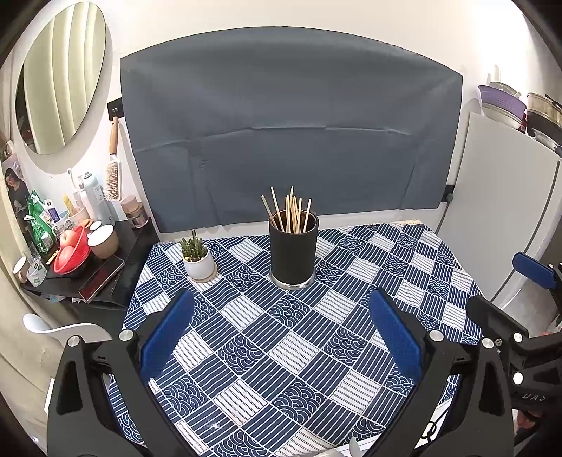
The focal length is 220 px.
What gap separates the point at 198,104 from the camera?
0.472 m

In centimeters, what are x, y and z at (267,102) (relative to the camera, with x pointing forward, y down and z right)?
(49.6, -33.1, -3.4)

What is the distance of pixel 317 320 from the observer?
0.424m

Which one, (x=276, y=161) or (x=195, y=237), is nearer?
(x=195, y=237)

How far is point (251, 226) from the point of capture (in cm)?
72.2

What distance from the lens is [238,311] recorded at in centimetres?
44.5

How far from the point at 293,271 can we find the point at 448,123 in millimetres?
785

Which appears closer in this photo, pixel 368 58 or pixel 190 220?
pixel 368 58

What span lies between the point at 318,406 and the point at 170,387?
0.906 ft

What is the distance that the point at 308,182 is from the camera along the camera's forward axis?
25.57 inches

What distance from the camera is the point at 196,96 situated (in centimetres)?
45.7

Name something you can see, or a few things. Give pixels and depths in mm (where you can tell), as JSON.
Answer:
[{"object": "counter", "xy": [404, 267], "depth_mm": 529}, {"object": "oval mirror", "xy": [63, 77]}, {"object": "black cylindrical holder", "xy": [293, 251], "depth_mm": 438}, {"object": "dark side shelf", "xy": [116, 278], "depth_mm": 426}, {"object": "red basket", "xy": [76, 251]}]

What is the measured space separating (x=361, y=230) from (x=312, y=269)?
269 millimetres

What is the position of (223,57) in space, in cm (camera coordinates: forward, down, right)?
(40.6, -43.5, -14.5)

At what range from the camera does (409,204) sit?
2.456 feet

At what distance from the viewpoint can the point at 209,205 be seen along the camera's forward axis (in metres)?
0.654

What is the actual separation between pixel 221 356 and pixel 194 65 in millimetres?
680

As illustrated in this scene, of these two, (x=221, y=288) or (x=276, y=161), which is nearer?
(x=221, y=288)
